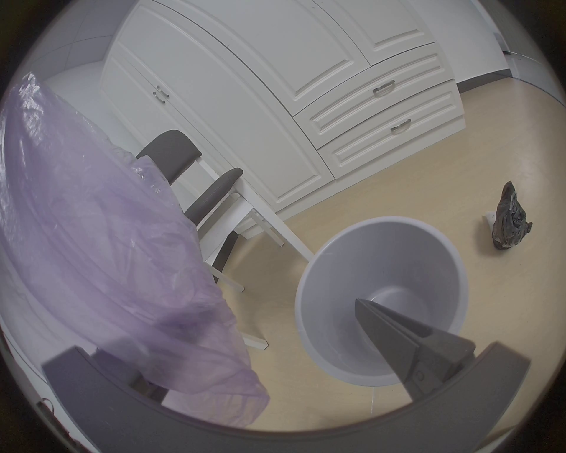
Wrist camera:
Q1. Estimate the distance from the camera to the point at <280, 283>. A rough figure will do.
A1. 626 mm

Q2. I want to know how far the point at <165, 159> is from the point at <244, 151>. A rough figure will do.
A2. 374 mm

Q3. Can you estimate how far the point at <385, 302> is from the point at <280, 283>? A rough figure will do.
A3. 415 mm

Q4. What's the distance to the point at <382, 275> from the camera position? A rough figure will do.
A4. 291 mm

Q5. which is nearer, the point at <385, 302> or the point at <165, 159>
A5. the point at <385, 302>

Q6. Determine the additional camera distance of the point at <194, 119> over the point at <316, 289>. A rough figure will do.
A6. 352 mm

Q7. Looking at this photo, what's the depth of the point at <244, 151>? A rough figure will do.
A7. 711 mm

